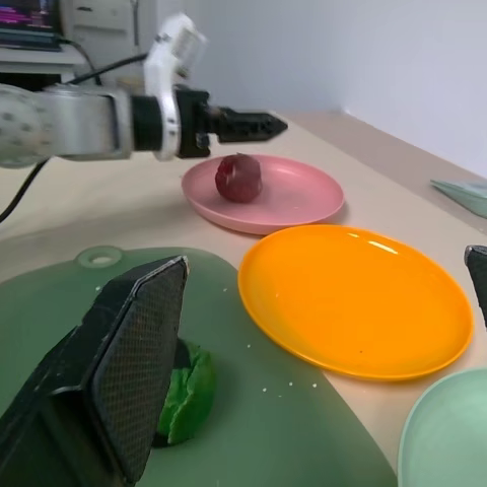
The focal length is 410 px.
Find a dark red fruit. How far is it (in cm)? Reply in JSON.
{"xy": [238, 178], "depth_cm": 45.2}
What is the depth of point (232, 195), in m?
0.457
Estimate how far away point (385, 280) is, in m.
0.378
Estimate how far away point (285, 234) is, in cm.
39.9
